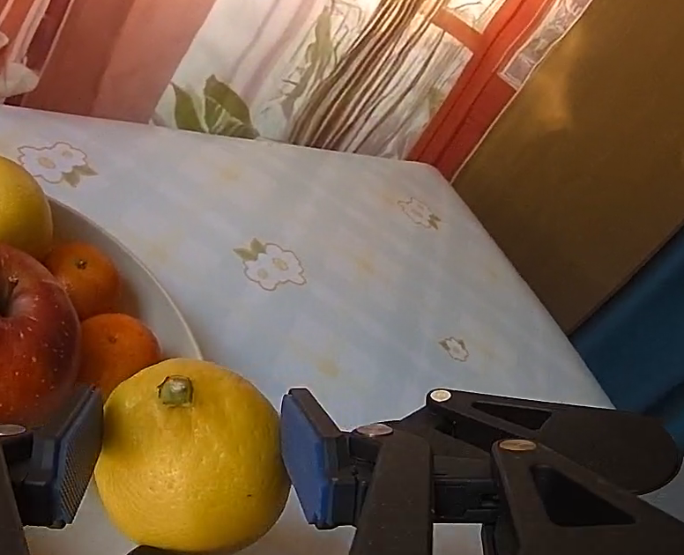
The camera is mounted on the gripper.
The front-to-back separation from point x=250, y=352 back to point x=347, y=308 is three inches.
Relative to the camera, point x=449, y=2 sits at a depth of twenty-two inches.
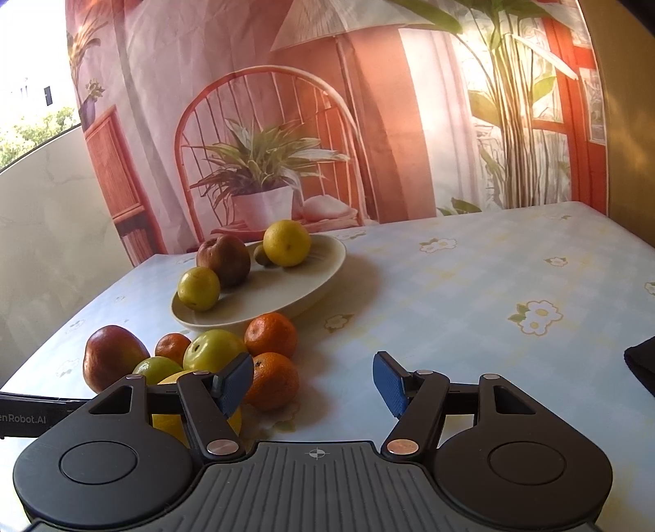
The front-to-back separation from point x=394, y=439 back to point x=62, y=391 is seven inches.
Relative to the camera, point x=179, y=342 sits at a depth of nine inches.
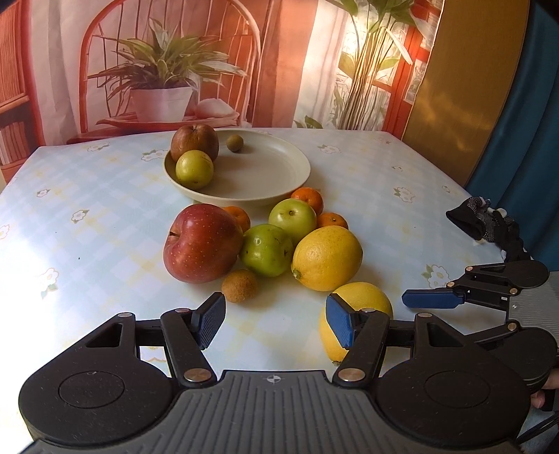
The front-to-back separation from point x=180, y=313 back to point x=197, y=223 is three inches.
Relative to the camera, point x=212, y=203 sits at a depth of eleven inches.
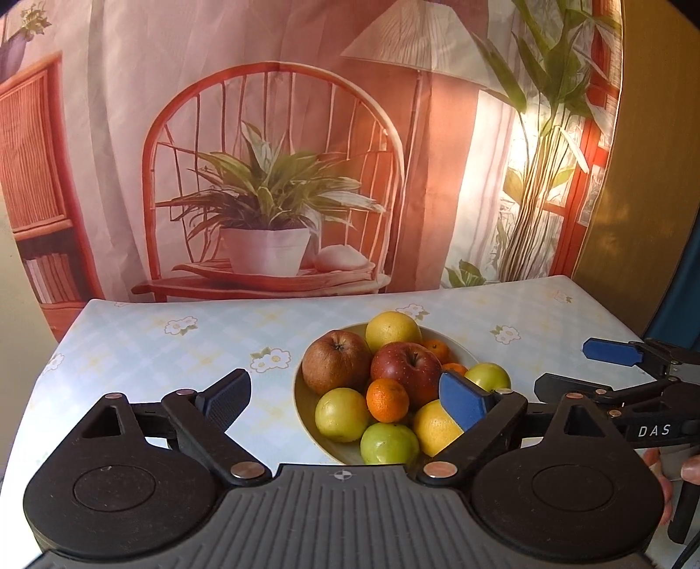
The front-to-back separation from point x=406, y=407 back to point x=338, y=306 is eight inches.
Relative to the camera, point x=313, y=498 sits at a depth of two inches.
